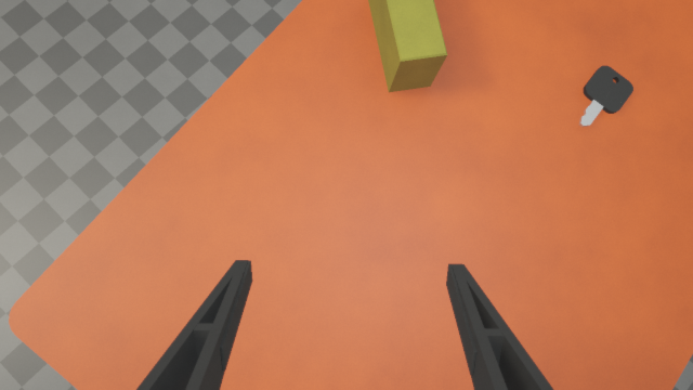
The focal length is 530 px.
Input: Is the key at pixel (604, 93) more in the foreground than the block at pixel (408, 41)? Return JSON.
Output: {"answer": false}
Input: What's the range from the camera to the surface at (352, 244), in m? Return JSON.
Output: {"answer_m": 0.288}
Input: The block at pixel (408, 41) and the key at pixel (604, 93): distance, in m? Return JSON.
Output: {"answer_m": 0.131}
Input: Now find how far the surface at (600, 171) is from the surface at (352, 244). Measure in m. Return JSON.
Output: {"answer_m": 0.151}
